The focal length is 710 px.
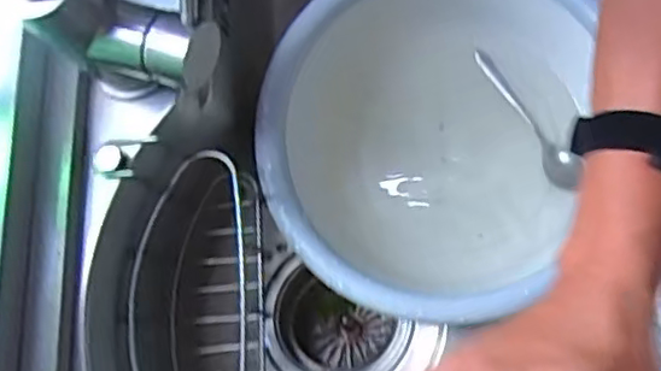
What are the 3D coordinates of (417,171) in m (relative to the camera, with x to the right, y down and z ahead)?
(0.083, -0.013, 0.665)

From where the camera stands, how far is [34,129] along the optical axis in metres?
0.483

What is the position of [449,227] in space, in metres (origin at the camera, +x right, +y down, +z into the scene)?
(0.110, 0.038, 0.649)

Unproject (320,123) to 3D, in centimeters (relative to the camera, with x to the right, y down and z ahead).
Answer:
(-0.8, -5.7, 65.4)

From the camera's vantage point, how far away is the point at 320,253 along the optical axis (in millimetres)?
564

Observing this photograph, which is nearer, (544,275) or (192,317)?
(544,275)

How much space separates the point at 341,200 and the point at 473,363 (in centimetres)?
32.8

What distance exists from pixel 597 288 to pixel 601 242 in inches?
0.88

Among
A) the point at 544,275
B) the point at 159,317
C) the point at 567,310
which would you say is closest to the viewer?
the point at 567,310

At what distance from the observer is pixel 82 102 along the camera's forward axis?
1.679 feet

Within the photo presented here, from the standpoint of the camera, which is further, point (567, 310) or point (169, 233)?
point (169, 233)

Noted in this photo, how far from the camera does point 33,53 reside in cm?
45.8

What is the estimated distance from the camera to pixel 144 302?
1.920 ft

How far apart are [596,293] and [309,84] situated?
37.0 centimetres

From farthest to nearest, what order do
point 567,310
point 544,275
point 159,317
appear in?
point 159,317 → point 544,275 → point 567,310

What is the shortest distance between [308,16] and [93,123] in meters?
0.198

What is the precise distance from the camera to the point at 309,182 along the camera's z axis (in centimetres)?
65.6

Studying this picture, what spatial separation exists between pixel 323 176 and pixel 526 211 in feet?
0.622

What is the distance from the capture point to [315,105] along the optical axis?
0.649 metres

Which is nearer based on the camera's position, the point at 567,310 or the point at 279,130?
the point at 567,310

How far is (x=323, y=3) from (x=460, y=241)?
0.803 ft

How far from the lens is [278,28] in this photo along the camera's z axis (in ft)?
2.432

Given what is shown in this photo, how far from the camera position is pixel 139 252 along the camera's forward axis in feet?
1.816
